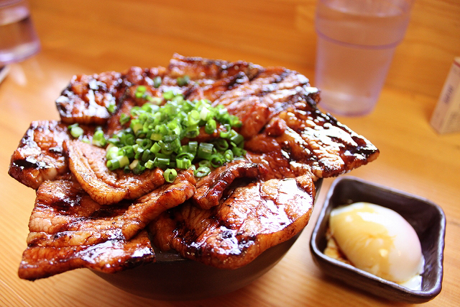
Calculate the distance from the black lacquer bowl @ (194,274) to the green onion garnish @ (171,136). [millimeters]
80 millimetres
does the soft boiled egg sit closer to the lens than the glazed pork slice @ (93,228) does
no
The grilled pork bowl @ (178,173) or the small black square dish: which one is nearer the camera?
the grilled pork bowl
